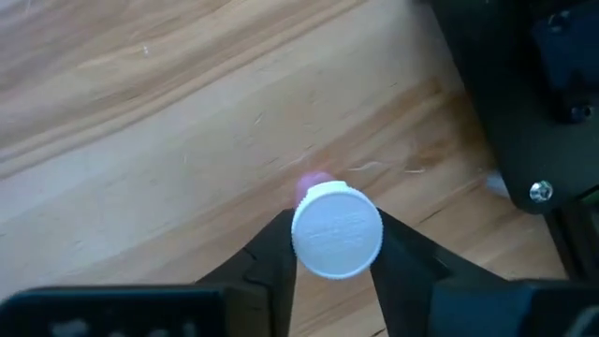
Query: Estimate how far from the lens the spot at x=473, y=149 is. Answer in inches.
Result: Maybe 6.3 inches.
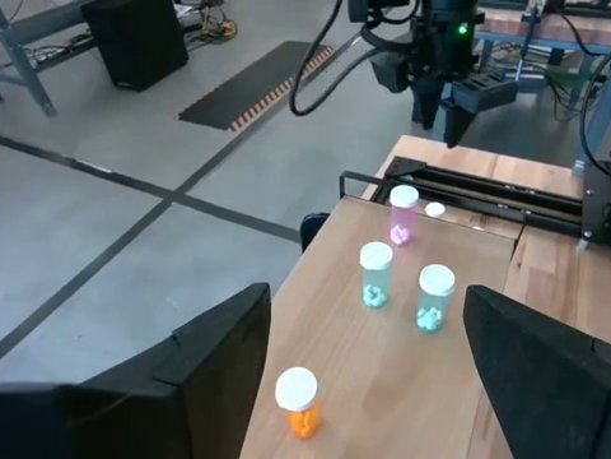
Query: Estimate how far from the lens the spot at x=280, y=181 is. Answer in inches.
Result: Maybe 83.0 inches.
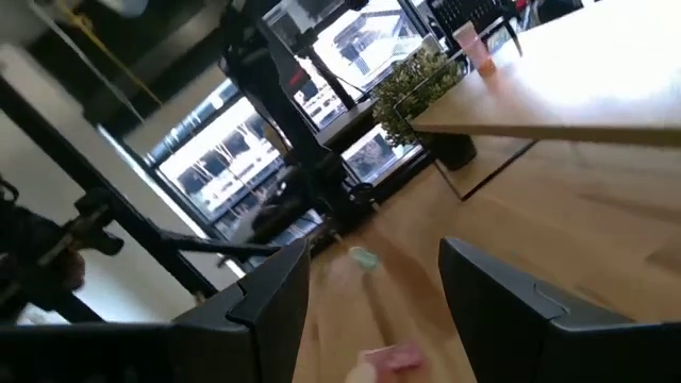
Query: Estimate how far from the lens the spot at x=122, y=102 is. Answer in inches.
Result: Maybe 126.2 inches.
